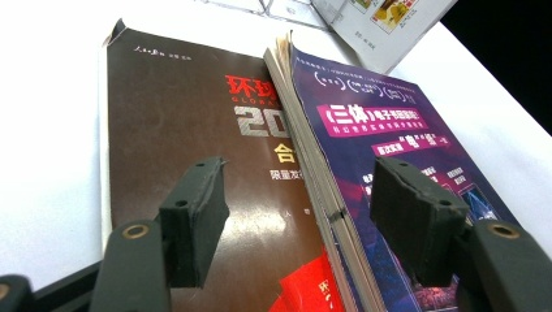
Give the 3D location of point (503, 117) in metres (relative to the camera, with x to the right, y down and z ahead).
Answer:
(0.328, -0.056, 0.404)

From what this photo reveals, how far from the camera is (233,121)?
166 mm

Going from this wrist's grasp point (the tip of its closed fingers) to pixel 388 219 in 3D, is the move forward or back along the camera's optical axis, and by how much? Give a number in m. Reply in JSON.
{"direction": "back", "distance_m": 0.023}

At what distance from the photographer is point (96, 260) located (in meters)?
0.103

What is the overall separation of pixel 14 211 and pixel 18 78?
0.220 ft

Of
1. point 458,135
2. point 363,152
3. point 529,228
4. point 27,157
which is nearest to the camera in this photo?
point 27,157

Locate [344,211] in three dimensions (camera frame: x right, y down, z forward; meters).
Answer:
(0.034, 0.027, 0.138)

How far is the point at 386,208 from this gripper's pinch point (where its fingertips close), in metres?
0.035

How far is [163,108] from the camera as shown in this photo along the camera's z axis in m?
0.150

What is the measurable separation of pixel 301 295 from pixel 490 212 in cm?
17.2

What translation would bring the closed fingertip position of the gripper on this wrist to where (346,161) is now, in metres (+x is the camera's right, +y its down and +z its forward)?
(0.031, -0.004, 0.048)

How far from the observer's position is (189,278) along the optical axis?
0.223 feet

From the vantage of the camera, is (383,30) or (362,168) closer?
(362,168)

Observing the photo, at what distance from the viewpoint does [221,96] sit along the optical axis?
0.572 ft

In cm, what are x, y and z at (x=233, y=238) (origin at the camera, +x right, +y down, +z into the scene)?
(-1.9, 3.7, 12.7)

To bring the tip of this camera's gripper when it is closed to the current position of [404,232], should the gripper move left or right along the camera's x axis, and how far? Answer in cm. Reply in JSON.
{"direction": "right", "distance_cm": 2.8}

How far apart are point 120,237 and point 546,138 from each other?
23.30 inches

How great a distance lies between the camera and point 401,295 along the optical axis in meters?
0.128

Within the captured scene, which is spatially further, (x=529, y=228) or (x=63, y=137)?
(x=529, y=228)

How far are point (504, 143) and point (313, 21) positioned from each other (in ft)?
0.920

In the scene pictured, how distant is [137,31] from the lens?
0.174 metres

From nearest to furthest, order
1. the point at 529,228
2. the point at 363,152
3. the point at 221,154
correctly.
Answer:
1. the point at 221,154
2. the point at 363,152
3. the point at 529,228

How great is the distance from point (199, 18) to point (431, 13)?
0.204 meters

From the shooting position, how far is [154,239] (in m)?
0.060

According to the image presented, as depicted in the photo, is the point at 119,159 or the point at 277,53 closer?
the point at 119,159

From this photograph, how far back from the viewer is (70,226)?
0.106 metres
